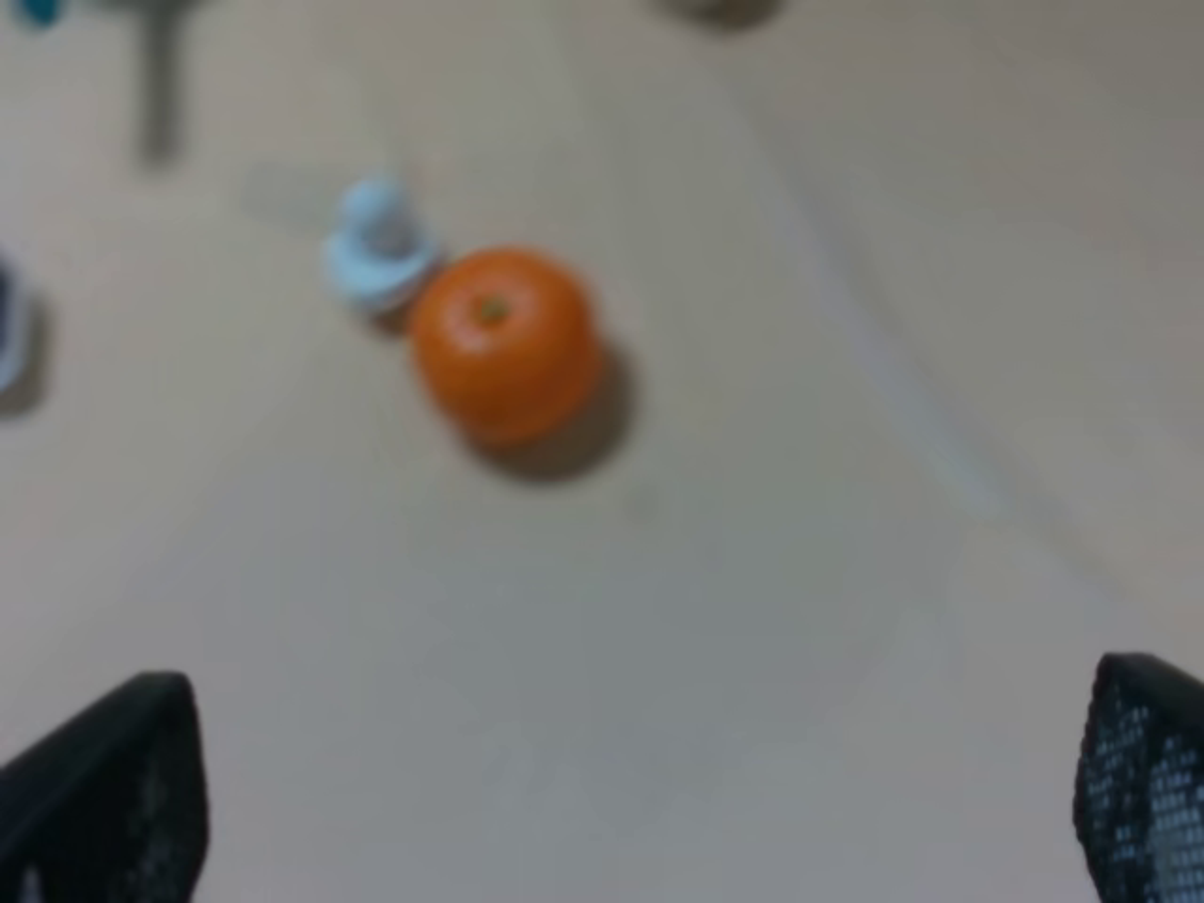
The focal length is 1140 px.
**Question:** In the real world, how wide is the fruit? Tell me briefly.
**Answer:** Approximately 2.7in.

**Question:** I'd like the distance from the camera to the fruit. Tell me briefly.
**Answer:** Approximately 16.7in.

